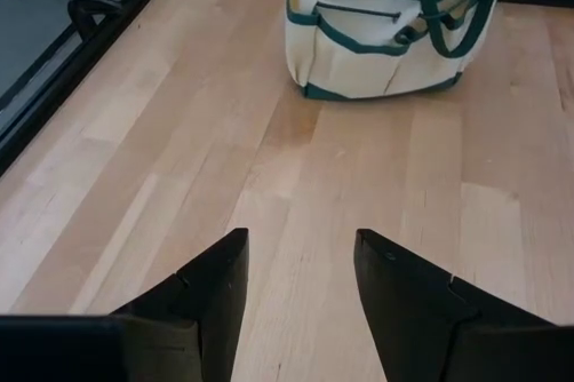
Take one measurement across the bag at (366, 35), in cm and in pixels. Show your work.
True size ~ 17.7 cm
Opposite edges: (286, 35), (484, 35)
Size in the image = 484 - 286 = 198 px
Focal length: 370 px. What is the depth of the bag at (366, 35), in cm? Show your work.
Distance from the camera = focal length * true size / size in the image = 370 * 17.7 / 198 = 33.1 cm
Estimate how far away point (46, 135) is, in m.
0.39
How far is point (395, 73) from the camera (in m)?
0.35
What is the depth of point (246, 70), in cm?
43.5
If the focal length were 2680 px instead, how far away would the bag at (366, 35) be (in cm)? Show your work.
Distance from the camera = focal length * true size / size in the image = 2680 * 17.7 / 198 = 239.6 cm
